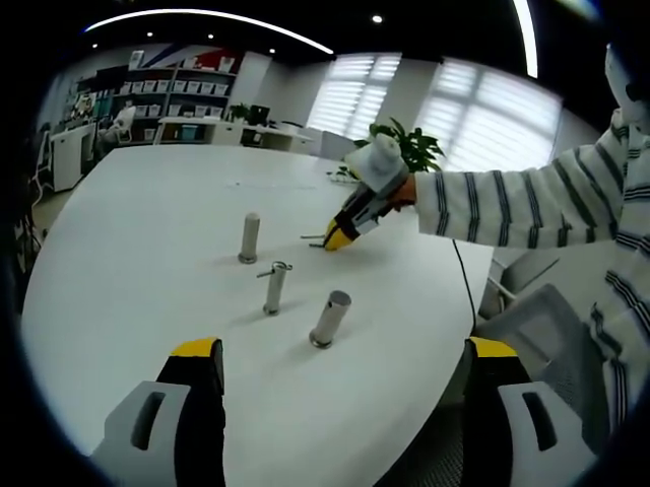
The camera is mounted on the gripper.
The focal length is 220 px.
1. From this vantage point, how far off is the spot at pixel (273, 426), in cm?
11.8 cm
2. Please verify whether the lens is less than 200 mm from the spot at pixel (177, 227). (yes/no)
no
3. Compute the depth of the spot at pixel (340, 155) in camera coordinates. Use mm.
1474 mm
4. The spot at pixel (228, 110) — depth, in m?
3.714 m
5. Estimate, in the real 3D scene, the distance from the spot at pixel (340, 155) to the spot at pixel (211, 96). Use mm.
4327 mm
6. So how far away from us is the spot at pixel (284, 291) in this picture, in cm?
25.4 cm
